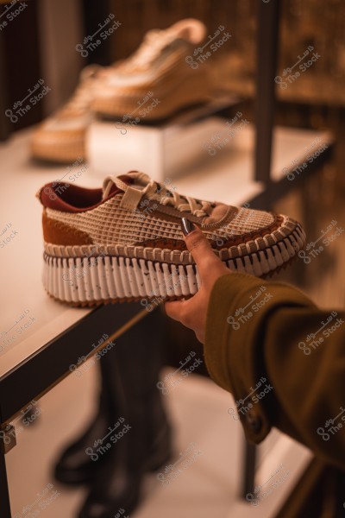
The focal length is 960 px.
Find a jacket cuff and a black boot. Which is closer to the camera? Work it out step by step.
Jacket cuff: at (244, 345), depth ≈ 87.7 cm
Black boot: at (96, 429), depth ≈ 146.4 cm
Compare the depths: 87.7 < 146.4
Closer: jacket cuff
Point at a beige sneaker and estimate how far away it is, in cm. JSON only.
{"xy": [149, 242], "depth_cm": 100.8}
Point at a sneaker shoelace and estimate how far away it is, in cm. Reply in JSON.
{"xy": [160, 194], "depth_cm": 102.4}
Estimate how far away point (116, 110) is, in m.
1.374
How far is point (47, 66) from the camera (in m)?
1.737
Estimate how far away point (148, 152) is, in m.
1.363
